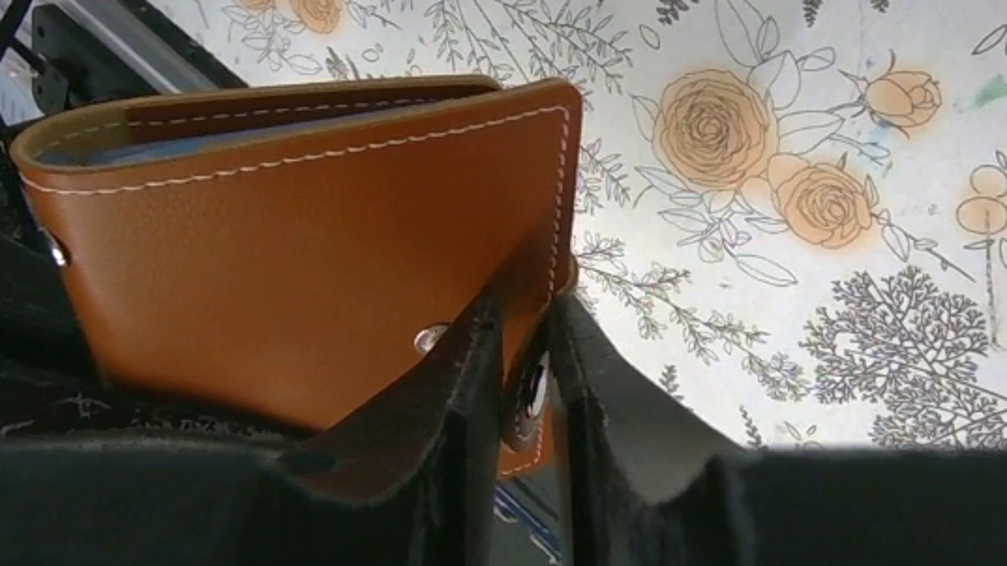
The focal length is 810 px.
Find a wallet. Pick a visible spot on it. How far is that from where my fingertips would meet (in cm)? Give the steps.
Where the fingertips would meet: at (524, 308), depth ~ 14.9 cm
Wallet: at (280, 222), depth ~ 11.9 cm
Forward = object depth - fingertip depth = 11.9 - 14.9 = -3.0 cm
Right of the fingertips ~ -3.6 cm
Down from the fingertips ~ -1.6 cm
Total distance = sqrt(forward**2 + right**2 + down**2) = sqrt((-3.0)**2 + (-3.6)**2 + (-1.6)**2) = 5.0 cm
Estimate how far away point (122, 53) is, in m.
0.414
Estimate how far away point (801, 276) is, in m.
0.257
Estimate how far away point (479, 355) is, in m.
0.114
